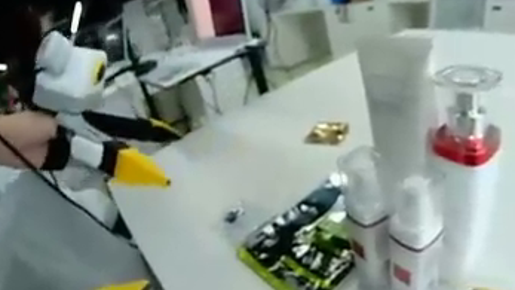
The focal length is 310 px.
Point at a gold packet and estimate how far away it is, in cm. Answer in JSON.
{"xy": [325, 133], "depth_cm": 50.6}
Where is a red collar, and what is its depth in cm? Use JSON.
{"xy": [465, 147], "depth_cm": 15.9}
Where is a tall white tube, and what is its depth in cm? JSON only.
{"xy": [397, 110], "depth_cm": 18.9}
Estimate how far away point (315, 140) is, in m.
0.491
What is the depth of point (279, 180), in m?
0.413
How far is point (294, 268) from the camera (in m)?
0.270
